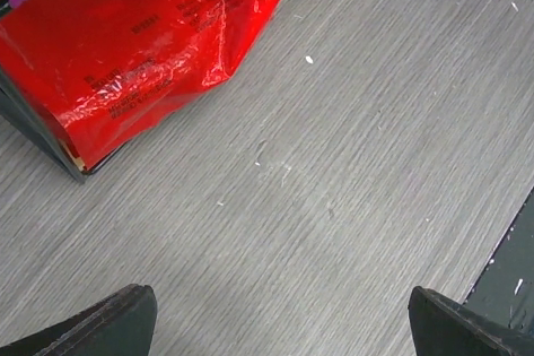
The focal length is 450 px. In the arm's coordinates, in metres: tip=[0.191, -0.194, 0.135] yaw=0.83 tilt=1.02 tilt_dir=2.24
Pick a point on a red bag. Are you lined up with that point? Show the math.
Red bag: pixel (111, 46)
Going straight down, the gripper lands at: (229, 294)
Error right in the image ≈ -0.064 m
Error up in the image ≈ 0.105 m
Image right, in the arm's axes = (cos(yaw), sin(yaw)) = (cos(0.83), sin(0.83)) = (0.675, 0.738)
Image up, in the arm's axes = (-sin(yaw), cos(yaw)) = (-0.738, 0.675)
Move = error right * image right + error up * image up = -0.064 * (0.675, 0.738) + 0.105 * (-0.738, 0.675) = (-0.121, 0.024) m
Target = tip + move = (0.191, -0.194) + (-0.121, 0.024) = (0.070, -0.170) m
Distance to move = sqrt((-0.121)^2 + 0.024^2) = 0.123 m
Lined up (within 0.02 m)? 0.123 >= 0.02, so no
